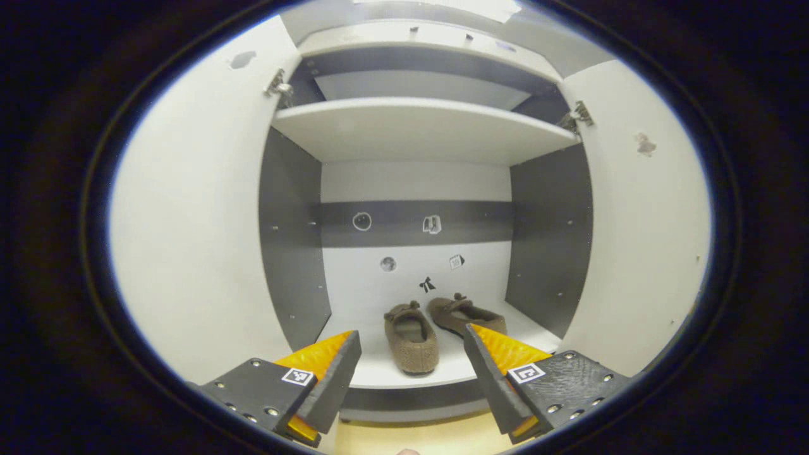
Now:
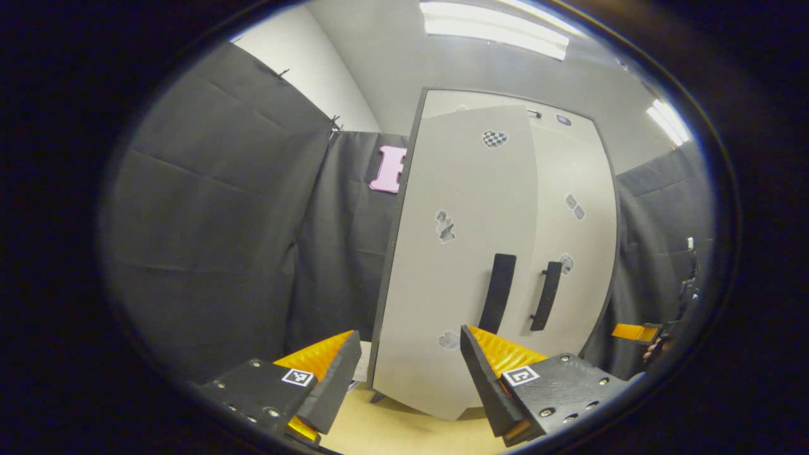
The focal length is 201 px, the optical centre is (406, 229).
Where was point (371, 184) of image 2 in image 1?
hidden
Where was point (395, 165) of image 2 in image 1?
hidden
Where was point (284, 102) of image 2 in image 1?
out of view
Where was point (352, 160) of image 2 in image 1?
hidden
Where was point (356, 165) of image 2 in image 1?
hidden
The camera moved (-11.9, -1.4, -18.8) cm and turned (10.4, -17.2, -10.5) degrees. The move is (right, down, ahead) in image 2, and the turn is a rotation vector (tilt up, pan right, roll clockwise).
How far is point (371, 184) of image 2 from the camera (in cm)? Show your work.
Match in image 1: hidden, so can't triangulate
Estimated depth: about 115.1 cm
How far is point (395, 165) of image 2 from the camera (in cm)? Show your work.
Match in image 1: hidden, so can't triangulate
Estimated depth: about 116.6 cm
